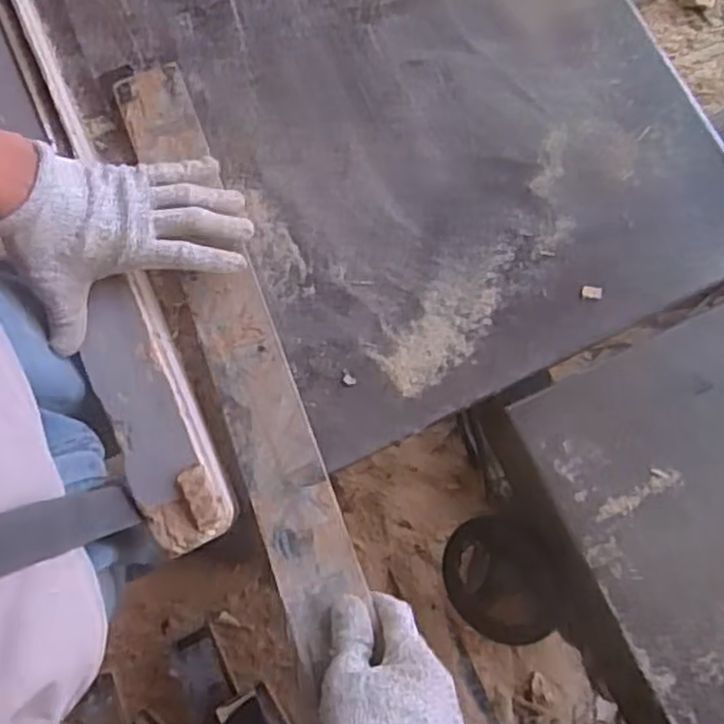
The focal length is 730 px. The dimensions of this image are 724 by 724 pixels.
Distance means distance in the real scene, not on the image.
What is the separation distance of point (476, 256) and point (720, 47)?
1.134 feet

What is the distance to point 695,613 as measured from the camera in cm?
57.6

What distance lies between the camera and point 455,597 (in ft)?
2.52

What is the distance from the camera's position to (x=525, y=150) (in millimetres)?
636

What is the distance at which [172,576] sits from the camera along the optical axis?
1.36m

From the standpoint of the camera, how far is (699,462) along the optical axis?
1.947ft

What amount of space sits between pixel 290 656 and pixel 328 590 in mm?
810

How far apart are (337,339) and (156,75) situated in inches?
12.21

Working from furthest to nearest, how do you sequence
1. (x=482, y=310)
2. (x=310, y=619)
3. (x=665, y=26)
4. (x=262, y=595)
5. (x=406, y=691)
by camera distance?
(x=262, y=595), (x=665, y=26), (x=482, y=310), (x=310, y=619), (x=406, y=691)

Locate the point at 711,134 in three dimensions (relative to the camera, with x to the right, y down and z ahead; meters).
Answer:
(0.306, -0.200, 0.612)

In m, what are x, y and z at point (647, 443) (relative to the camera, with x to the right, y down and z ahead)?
(0.231, 0.063, 0.598)

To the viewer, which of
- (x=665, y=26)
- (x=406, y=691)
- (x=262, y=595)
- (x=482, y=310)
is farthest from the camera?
(x=262, y=595)

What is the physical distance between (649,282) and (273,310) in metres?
0.32

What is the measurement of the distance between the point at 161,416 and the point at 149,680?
96.5 centimetres

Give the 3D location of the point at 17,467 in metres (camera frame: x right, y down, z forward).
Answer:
(-0.198, 0.058, 0.429)

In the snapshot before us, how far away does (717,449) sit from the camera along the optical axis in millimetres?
593

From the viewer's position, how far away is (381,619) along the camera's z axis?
1.772 ft

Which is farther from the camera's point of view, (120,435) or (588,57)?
(588,57)

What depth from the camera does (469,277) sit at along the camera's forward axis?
24.61 inches

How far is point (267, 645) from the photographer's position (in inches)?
51.89

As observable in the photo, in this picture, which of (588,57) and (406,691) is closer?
(406,691)

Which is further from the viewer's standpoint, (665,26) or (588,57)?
(665,26)

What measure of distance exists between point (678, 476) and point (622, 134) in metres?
0.29
